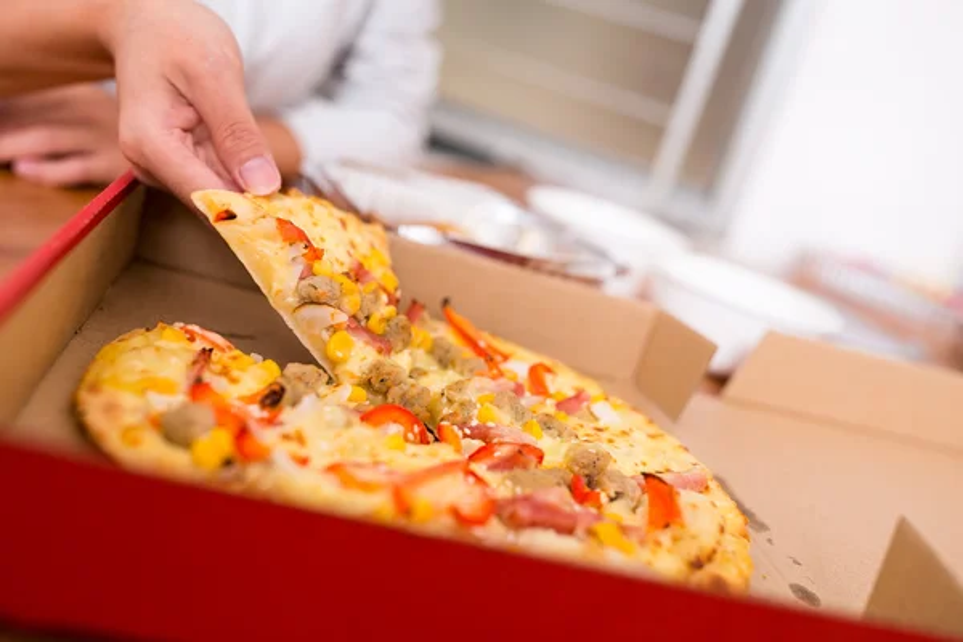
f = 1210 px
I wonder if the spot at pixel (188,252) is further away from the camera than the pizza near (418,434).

yes

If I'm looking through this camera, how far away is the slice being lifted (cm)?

50.7

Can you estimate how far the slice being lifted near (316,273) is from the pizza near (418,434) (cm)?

8.6

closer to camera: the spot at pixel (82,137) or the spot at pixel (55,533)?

spot at pixel (55,533)

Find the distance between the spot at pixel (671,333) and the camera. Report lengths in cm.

62.1

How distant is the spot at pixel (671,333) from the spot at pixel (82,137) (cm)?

32.9

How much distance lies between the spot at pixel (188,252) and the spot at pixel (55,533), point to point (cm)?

27.7

